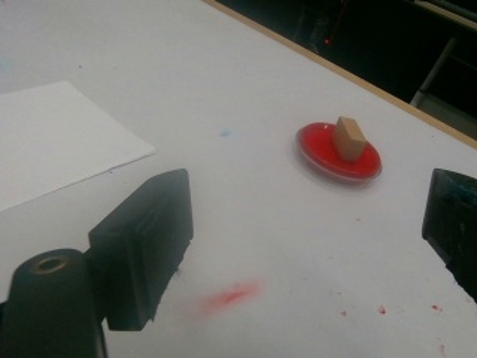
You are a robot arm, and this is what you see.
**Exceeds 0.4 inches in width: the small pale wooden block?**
Yes

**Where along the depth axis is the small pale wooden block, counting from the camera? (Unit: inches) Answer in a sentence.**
The camera is 10.1 inches from the small pale wooden block.

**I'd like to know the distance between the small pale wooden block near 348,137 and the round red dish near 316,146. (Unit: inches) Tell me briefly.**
Approximately 1.1 inches.

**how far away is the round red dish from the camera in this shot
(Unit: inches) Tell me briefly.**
About 10.8 inches.

